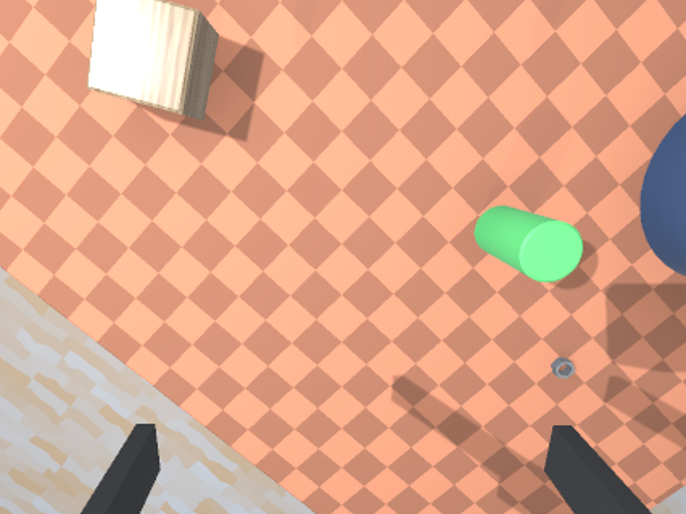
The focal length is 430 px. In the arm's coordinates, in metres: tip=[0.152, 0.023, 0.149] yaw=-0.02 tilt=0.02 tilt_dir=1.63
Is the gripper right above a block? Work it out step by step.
Block: pixel (152, 52)
Where the gripper would land: (331, 284)
Gap right in the picture ~ -0.070 m
Gap up in the picture ~ 0.102 m
Picture right, in the arm's axes = (cos(yaw), sin(yaw)) = (cos(-0.02), sin(-0.02)) = (1.000, -0.020)
Picture up, in the arm's axes = (-sin(yaw), cos(yaw)) = (0.020, 1.000)
Move = gap right * picture right + gap up * picture up = -0.070 * (1.000, -0.020) + 0.102 * (0.020, 1.000) = (-0.068, 0.103) m
Goal = tip + move = (0.152, 0.023) + (-0.068, 0.103) = (0.084, 0.126) m
Length of the move = sqrt((-0.068)**2 + 0.103**2) = 0.123 m
Lined up (within 0.02 m)? 0.123 >= 0.02, so no
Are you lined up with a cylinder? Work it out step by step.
Cylinder: pixel (530, 242)
Where the gripper would land: (331, 284)
Gap right in the picture ~ 0.074 m
Gap up in the picture ~ 0.033 m
Picture right, in the arm's axes = (cos(yaw), sin(yaw)) = (cos(-0.02), sin(-0.02)) = (1.000, -0.020)
Picture up, in the arm's axes = (-sin(yaw), cos(yaw)) = (0.020, 1.000)
Move = gap right * picture right + gap up * picture up = 0.074 * (1.000, -0.020) + 0.033 * (0.020, 1.000) = (0.075, 0.032) m
Goal = tip + move = (0.152, 0.023) + (0.075, 0.032) = (0.227, 0.055) m
Length of the move = sqrt(0.075**2 + 0.032**2) = 0.082 m
Lined up (within 0.02 m)? 0.082 >= 0.02, so no
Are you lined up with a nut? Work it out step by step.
Nut: pixel (566, 371)
Where the gripper would land: (331, 284)
Gap right in the picture ~ 0.130 m
Gap up in the picture ~ -0.048 m
Picture right, in the arm's axes = (cos(yaw), sin(yaw)) = (cos(-0.02), sin(-0.02)) = (1.000, -0.020)
Picture up, in the arm's axes = (-sin(yaw), cos(yaw)) = (0.020, 1.000)
Move = gap right * picture right + gap up * picture up = 0.130 * (1.000, -0.020) + (-0.048) * (0.020, 1.000) = (0.129, -0.051) m
Goal = tip + move = (0.152, 0.023) + (0.129, -0.051) = (0.281, -0.028) m
Length of the move = sqrt(0.129**2 + (-0.051)**2) = 0.139 m
Lined up (within 0.02 m)? 0.139 >= 0.02, so no
